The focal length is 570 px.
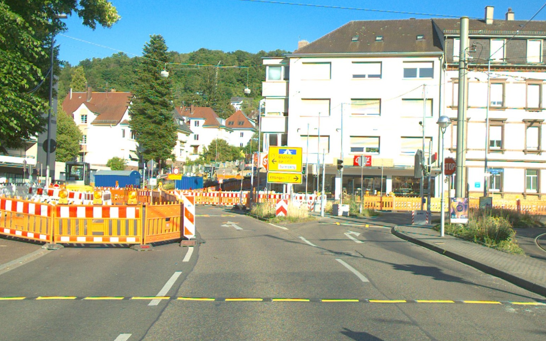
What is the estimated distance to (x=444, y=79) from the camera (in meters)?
46.4

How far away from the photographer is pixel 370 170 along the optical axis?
47460 mm

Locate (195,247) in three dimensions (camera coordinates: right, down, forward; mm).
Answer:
(-2055, 1938, 15247)

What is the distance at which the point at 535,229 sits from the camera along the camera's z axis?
2490cm

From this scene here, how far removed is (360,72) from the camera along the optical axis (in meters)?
48.2

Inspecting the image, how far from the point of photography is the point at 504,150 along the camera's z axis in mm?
45925

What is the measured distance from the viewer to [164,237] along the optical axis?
15.1 m

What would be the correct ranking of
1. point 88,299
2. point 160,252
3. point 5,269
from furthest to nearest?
1. point 160,252
2. point 5,269
3. point 88,299

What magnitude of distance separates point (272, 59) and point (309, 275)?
41.7 meters

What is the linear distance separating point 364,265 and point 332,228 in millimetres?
10747

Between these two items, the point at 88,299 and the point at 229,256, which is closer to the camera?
the point at 88,299

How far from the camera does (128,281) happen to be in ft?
30.5

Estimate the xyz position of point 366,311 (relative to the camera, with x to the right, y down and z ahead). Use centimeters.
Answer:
(119, 171, 723)

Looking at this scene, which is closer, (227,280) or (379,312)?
(379,312)

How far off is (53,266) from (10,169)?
5568 centimetres

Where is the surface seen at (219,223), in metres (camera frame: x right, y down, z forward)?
(-2.23, 2.14, 24.28)

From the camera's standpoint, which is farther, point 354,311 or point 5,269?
point 5,269

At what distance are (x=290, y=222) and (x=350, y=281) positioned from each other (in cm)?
1571

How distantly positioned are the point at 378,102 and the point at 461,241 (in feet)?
106

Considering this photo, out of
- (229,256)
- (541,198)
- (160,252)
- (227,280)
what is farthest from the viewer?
(541,198)

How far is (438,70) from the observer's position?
153ft

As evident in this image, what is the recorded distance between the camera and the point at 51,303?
25.1 ft

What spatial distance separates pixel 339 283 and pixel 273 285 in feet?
3.53
